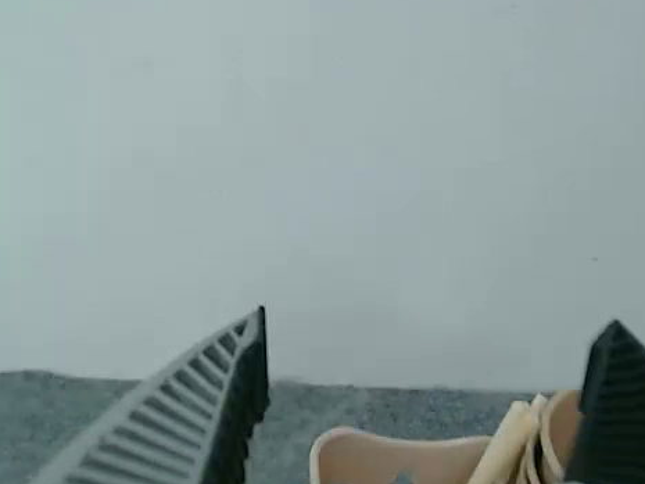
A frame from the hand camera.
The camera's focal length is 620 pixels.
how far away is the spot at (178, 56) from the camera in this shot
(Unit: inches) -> 15 in.
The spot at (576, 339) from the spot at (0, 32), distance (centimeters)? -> 47 cm.
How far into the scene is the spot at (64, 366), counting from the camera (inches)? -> 19 in.
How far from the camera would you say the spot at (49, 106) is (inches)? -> 16 in.
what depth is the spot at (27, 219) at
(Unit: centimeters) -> 44 cm.
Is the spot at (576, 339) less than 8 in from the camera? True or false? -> False.
